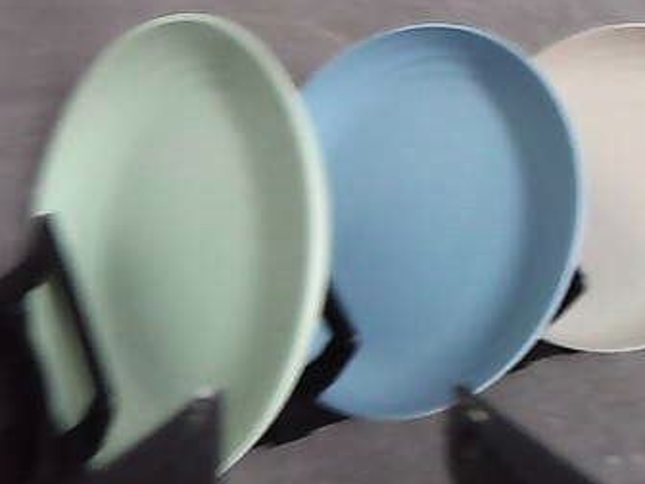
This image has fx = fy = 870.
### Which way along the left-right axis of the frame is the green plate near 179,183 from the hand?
left

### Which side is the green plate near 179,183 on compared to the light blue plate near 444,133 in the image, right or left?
left

